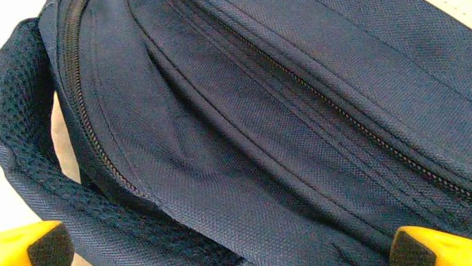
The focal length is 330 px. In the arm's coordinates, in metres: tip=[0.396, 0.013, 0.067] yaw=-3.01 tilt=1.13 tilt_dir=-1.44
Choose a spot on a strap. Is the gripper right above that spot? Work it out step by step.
Strap: pixel (25, 169)
Spot straight below the gripper: (230, 240)
Error right in the picture: about -0.071 m
Error up in the picture: about 0.025 m
Picture right, in the arm's axes = (cos(yaw), sin(yaw)) = (cos(-3.01), sin(-3.01)) = (-0.991, -0.131)
Picture up, in the arm's axes = (-sin(yaw), cos(yaw)) = (0.131, -0.991)
Move = error right * picture right + error up * picture up = -0.071 * (-0.991, -0.131) + 0.025 * (0.131, -0.991) = (0.074, -0.015) m
New position = tip + move = (0.396, 0.013) + (0.074, -0.015) = (0.470, -0.002) m
Length of the move = sqrt(0.074^2 + (-0.015)^2) = 0.076 m
Lined up (within 0.02 m)? 0.076 >= 0.02, so no
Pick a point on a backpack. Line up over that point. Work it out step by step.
Backpack: pixel (301, 86)
Spot straight below the gripper: (230, 240)
Error right in the picture: about 0.024 m
Error up in the picture: about 0.049 m
Picture right, in the arm's axes = (cos(yaw), sin(yaw)) = (cos(-3.01), sin(-3.01)) = (-0.991, -0.131)
Picture up, in the arm's axes = (-sin(yaw), cos(yaw)) = (0.131, -0.991)
Move = error right * picture right + error up * picture up = 0.024 * (-0.991, -0.131) + 0.049 * (0.131, -0.991) = (-0.017, -0.052) m
New position = tip + move = (0.396, 0.013) + (-0.017, -0.052) = (0.379, -0.039) m
Length of the move = sqrt((-0.017)^2 + (-0.052)^2) = 0.055 m
Lined up already (within 0.02 m)? 0.055 >= 0.02, so no
